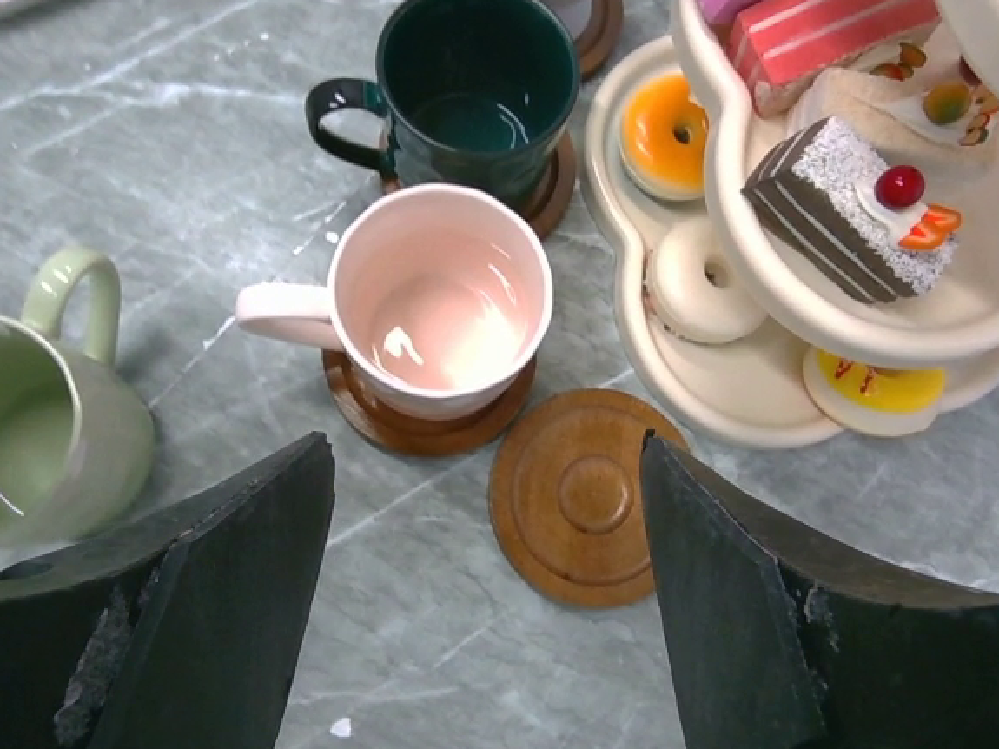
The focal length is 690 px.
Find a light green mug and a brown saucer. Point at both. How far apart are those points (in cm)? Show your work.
Light green mug: at (47, 435), depth ≈ 32.7 cm
Brown saucer: at (563, 482), depth ≈ 34.9 cm
Difference across the image ≈ 25.2 cm
Depth difference = 34.9 - 32.7 = 2.2 cm
Total distance = √(difference across the image² + depth difference²) = √(25.2² + 2.2²) = 25.3 cm
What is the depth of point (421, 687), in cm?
32.6
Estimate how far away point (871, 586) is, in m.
0.070
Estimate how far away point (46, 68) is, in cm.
36.6
